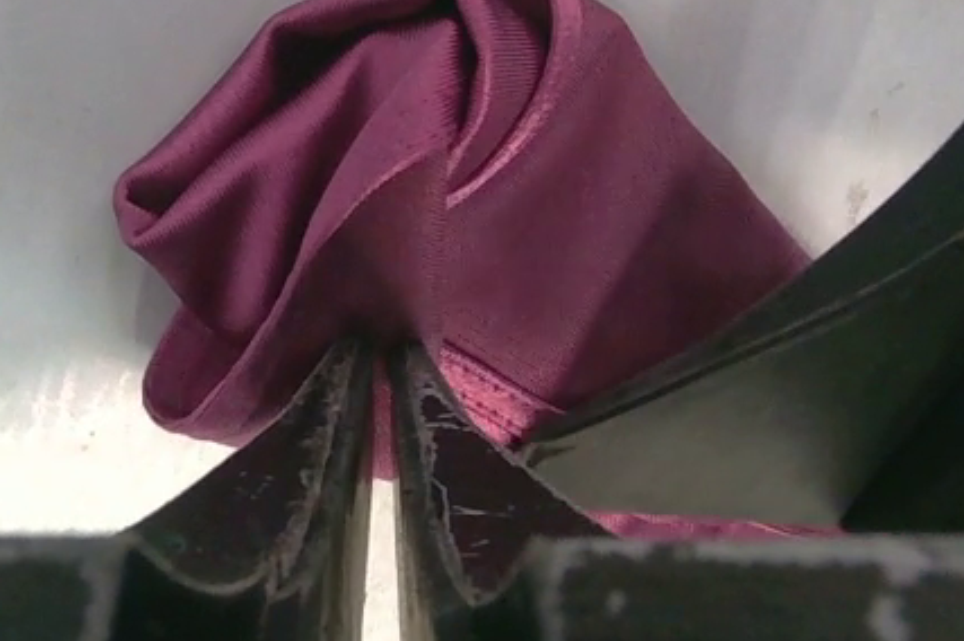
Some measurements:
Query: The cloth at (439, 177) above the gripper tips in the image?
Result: Yes.
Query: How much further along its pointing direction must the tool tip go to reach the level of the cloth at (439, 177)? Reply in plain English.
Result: Estimated 0.5 inches.
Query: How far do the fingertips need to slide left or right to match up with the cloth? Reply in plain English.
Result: Looks like 0.4 inches right.
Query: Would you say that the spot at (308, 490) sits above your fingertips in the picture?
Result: No.
